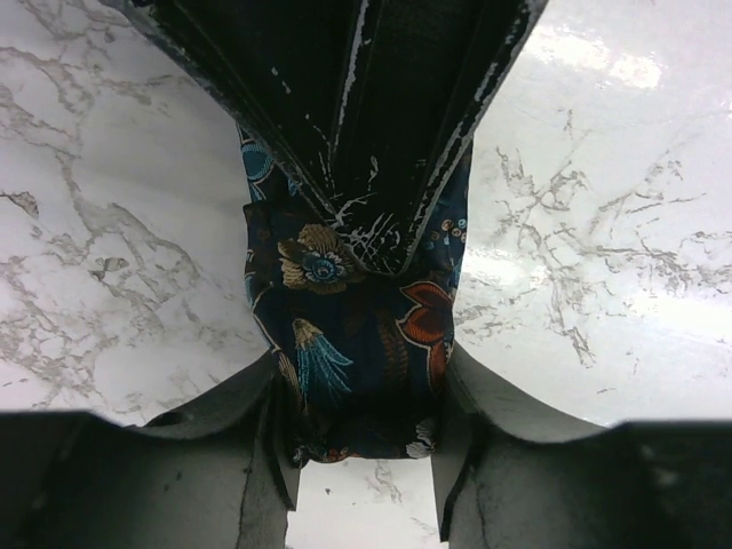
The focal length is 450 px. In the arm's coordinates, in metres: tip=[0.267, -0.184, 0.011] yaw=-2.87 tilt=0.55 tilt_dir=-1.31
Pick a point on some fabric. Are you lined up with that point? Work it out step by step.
Fabric: pixel (359, 340)
Where the gripper would land: (367, 332)
Offset right in the image: about -0.001 m
Offset up in the image: about 0.018 m
Image right, in the arm's axes = (cos(yaw), sin(yaw)) = (cos(-2.87), sin(-2.87)) = (-0.963, -0.268)
Image up, in the arm's axes = (-sin(yaw), cos(yaw)) = (0.268, -0.963)
Move = offset right * image right + offset up * image up = -0.001 * (-0.963, -0.268) + 0.018 * (0.268, -0.963) = (0.006, -0.017) m
New position = tip + move = (0.267, -0.184) + (0.006, -0.017) = (0.273, -0.201) m
Length of the move = sqrt(0.006^2 + (-0.017)^2) = 0.018 m
Lined up (within 0.02 m)? 0.018 < 0.02, so yes
